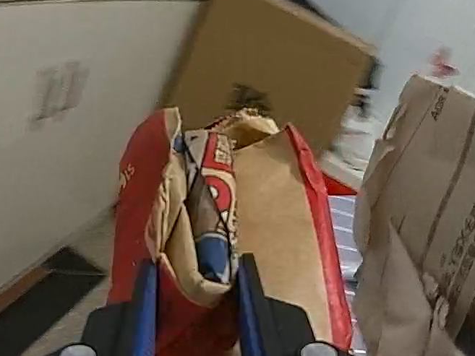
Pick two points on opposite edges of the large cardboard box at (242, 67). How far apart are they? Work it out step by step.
Actual size: about 44.2 cm
Endpoints: (189, 41), (342, 115)
Size in the image = sqrt((342 - 189)^2 + (115 - 41)^2) = 170 px
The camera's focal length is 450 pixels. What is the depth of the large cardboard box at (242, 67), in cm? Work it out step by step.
Depth = focal length * actual size / size in the image = 450 * 44.2 / 170 = 117.0 cm
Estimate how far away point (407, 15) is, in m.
1.528
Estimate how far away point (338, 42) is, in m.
1.016
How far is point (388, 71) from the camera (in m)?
1.626
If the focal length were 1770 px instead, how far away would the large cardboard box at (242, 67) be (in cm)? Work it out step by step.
Depth = focal length * actual size / size in the image = 1770 * 44.2 / 170 = 460.2 cm
